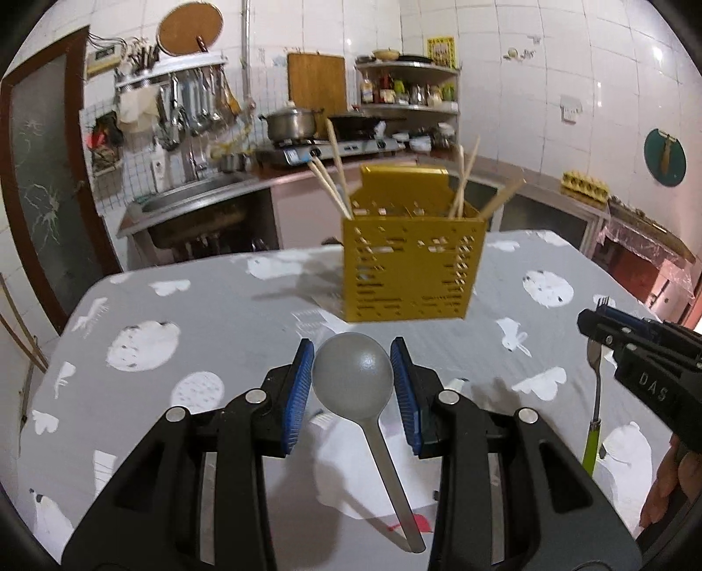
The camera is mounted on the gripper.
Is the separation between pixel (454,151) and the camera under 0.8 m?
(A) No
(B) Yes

A

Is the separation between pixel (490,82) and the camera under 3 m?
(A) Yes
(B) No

A

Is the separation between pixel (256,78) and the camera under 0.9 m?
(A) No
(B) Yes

A

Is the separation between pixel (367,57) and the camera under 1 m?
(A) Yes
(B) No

B

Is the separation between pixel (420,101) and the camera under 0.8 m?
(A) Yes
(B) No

B

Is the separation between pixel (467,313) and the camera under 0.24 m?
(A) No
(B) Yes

A

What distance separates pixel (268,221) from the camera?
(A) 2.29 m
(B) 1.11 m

B

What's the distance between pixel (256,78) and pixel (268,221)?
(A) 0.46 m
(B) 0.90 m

B

